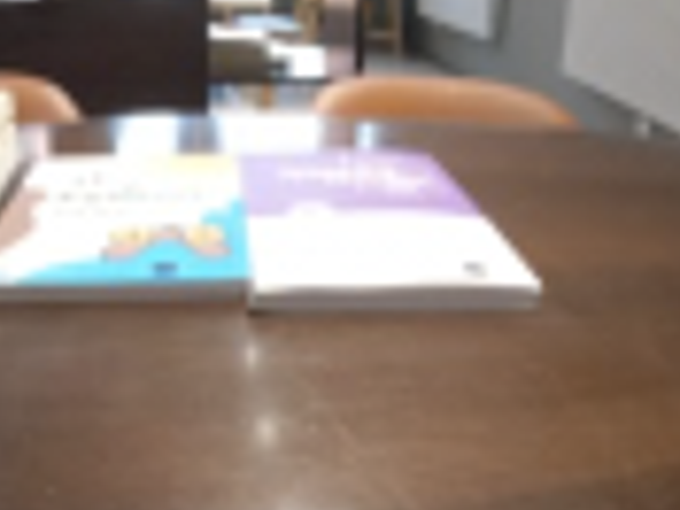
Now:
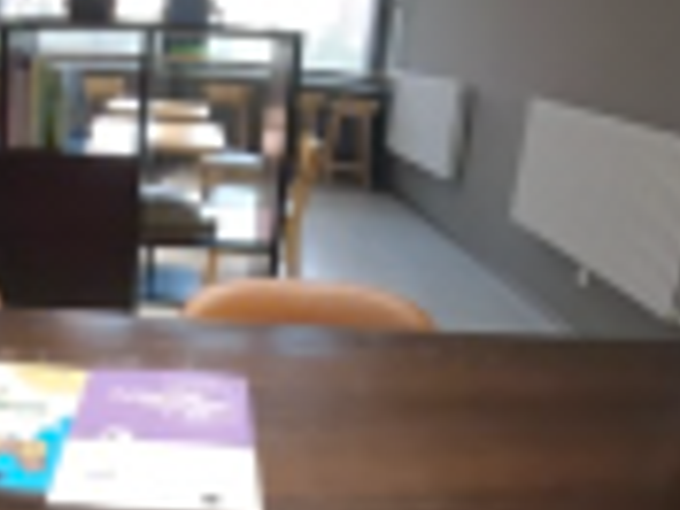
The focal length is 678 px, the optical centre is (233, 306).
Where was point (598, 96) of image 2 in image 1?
out of view
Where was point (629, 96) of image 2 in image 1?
out of view
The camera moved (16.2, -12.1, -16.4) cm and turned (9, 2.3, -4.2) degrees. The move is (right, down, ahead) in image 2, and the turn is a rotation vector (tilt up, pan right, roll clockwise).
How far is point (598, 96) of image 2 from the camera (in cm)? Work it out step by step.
Same point in image 1: out of view, so can't triangulate
Depth ≈ 293.3 cm
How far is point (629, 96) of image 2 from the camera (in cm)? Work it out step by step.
Same point in image 1: out of view, so can't triangulate
Depth ≈ 267.8 cm
